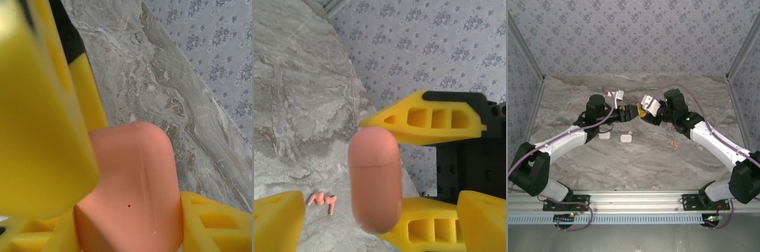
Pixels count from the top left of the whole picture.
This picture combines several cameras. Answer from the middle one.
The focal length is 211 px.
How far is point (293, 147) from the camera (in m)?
0.35
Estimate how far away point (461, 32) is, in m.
0.60
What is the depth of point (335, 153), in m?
0.43
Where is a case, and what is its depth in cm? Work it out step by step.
Pixel: (374, 179)
Edges: (372, 127), (379, 233)
Apparent size = sqrt((379 - 372)^2 + (233 - 127)^2) = 106 px
Real size: about 4.2 cm
Distance from the camera = focal length * real size / apparent size = 211 * 4.2 / 106 = 8.4 cm
